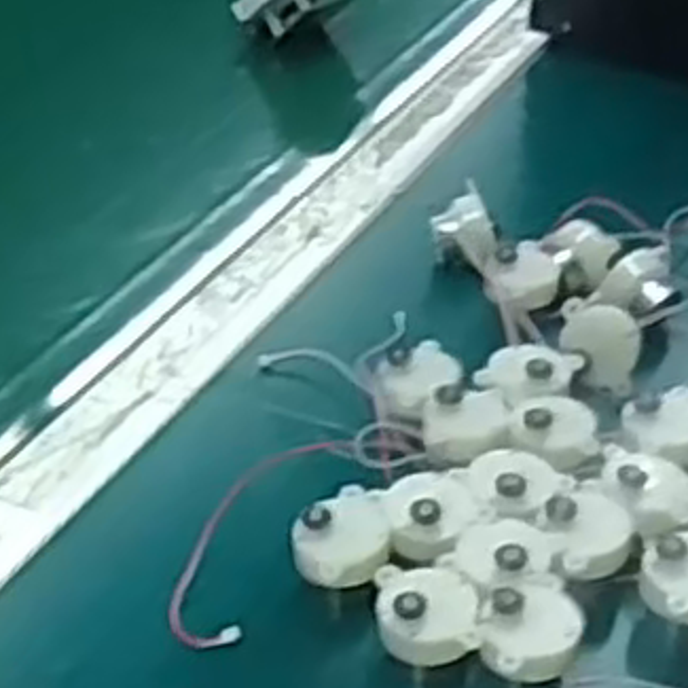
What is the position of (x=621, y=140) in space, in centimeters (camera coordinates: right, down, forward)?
(16.1, -11.7, 85.4)

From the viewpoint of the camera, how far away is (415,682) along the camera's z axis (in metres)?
0.47

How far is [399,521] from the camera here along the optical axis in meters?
0.49

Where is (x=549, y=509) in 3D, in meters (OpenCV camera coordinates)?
(0.070, 0.056, 0.492)

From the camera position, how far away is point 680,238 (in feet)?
2.28

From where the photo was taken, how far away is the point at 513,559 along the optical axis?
46.9 centimetres

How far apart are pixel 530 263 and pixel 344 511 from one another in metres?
0.18

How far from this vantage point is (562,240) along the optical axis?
25.44 inches

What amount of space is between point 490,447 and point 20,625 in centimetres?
18.0

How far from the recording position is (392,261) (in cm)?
71.5

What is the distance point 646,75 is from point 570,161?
65mm

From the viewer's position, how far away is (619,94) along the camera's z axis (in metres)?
0.86

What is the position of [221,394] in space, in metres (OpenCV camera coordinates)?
(-0.050, 0.021, 0.598)

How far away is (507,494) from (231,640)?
0.11 m

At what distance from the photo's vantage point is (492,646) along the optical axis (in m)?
0.45

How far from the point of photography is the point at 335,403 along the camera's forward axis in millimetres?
597
